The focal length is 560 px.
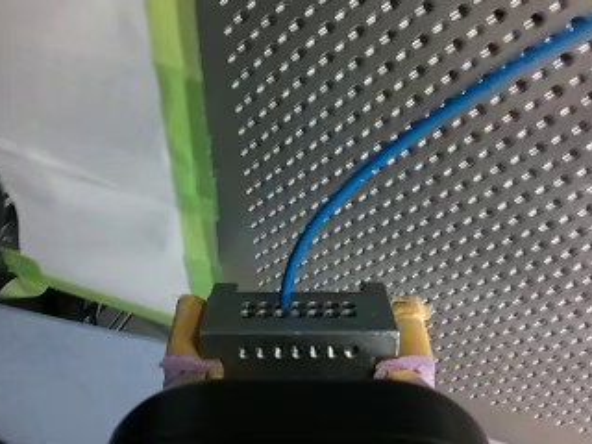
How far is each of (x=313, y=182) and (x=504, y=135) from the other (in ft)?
0.487

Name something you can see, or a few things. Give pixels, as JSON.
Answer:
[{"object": "black connector", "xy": [296, 332]}, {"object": "blue cable", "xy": [454, 108]}]

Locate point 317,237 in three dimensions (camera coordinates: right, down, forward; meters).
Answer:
(0.019, 0.014, 0.486)

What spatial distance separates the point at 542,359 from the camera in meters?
0.477

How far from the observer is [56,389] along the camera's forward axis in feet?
2.642

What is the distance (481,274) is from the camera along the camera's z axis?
0.441 m

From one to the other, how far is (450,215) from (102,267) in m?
0.430

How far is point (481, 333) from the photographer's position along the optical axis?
1.589 ft

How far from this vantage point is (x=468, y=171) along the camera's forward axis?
38.5cm

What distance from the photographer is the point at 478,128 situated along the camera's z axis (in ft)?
1.188

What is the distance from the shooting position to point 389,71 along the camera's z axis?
36.0cm

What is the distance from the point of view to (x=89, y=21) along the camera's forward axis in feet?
1.410

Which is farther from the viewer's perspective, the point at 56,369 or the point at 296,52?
the point at 56,369

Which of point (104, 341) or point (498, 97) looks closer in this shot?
point (498, 97)

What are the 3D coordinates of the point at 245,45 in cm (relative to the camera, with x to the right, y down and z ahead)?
(-3.5, -12.2, 39.0)

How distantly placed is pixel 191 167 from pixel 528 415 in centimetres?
39.4

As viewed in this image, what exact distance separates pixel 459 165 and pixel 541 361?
0.688 ft

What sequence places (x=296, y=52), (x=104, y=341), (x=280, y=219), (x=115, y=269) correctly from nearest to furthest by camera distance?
(x=296, y=52), (x=280, y=219), (x=115, y=269), (x=104, y=341)
